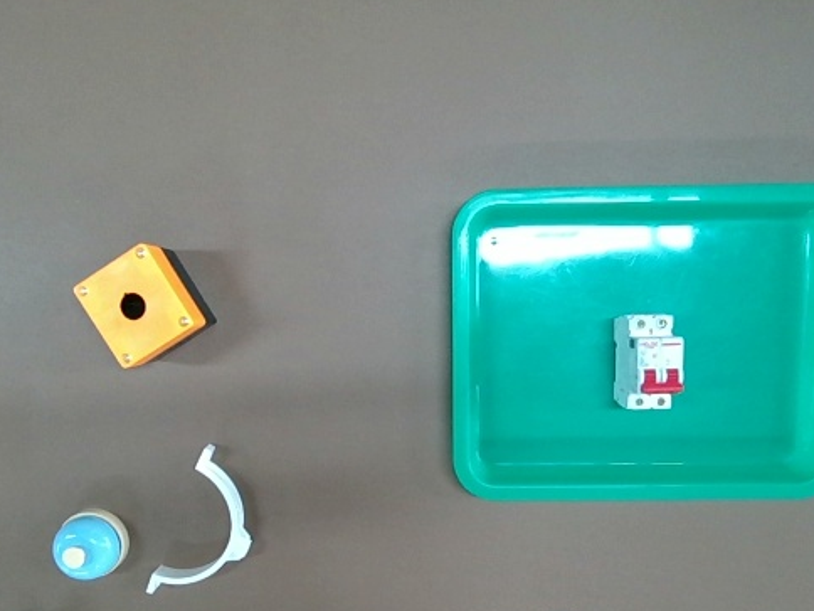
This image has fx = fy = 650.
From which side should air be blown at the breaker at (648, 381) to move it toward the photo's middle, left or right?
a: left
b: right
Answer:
b
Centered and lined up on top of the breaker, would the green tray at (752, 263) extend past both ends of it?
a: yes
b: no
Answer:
a
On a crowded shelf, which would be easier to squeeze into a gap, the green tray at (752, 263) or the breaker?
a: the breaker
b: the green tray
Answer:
a
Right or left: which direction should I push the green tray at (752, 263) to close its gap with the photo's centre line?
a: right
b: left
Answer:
b
